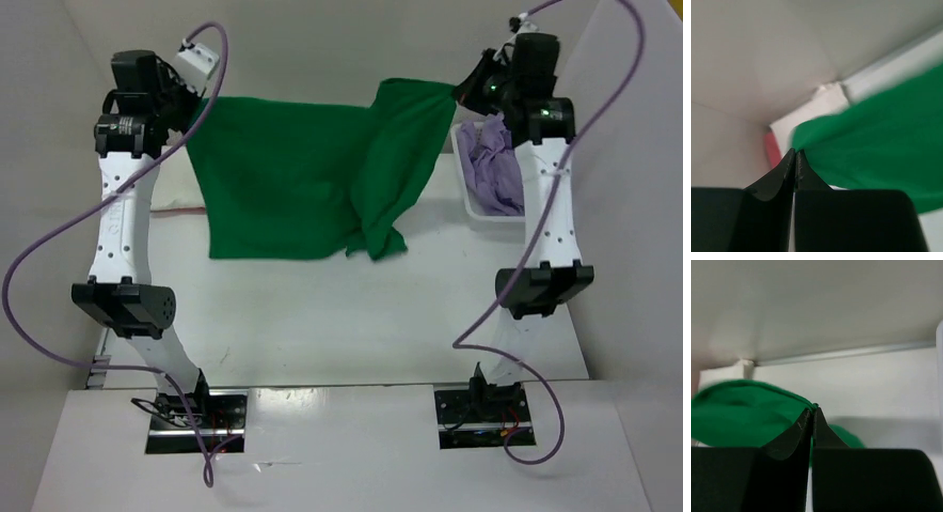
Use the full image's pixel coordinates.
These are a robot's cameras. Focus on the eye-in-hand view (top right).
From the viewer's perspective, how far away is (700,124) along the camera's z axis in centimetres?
46.5

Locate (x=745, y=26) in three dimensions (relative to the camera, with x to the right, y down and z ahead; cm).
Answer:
(-12.1, -16.9, 34.3)

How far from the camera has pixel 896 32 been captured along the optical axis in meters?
0.495

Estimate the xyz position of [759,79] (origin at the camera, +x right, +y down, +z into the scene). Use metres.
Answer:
(-0.135, -0.110, 0.475)

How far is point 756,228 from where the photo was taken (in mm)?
42

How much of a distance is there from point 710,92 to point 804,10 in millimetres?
275

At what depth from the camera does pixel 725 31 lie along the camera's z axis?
33.8 cm

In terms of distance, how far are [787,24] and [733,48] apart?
0.360 feet

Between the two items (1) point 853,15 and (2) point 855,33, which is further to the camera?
(2) point 855,33

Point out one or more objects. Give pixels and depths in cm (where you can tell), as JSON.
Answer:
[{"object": "cream-white t-shirt", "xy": [799, 118]}, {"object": "salmon-red t-shirt", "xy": [772, 149], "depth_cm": 61.7}]

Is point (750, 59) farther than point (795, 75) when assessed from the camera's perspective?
No

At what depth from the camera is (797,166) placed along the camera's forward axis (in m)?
0.106

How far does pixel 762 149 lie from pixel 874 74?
391 mm

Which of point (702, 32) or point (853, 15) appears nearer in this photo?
point (702, 32)

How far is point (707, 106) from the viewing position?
1.642 ft

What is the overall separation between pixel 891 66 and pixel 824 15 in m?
0.241

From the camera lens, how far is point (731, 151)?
20.24 inches

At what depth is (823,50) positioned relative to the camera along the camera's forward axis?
0.465 meters
